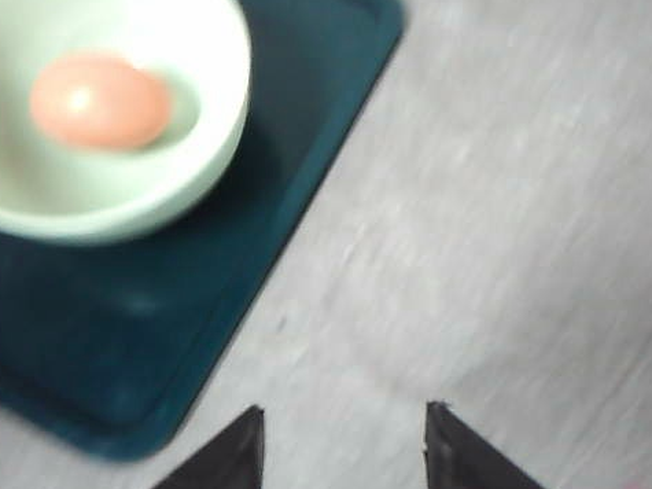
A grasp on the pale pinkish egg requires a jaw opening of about 1.5 inches.
